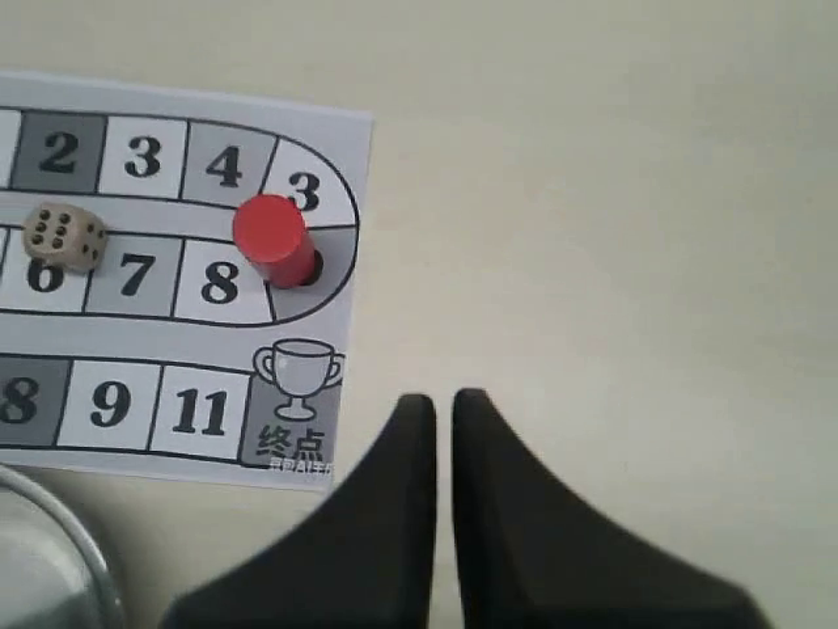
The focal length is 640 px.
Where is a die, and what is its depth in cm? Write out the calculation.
Position in the image: (66, 235)
Opposite edges: (56, 264), (73, 206)
Apparent size = √((73 - 56)² + (264 - 206)²) = 60 px
True size ≈ 3.0 cm
Depth = focal length × true size / apparent size = 640 × 3.0 / 60 = 32.0 cm
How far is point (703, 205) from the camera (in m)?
0.384
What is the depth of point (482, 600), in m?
0.079
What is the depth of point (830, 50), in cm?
40.8
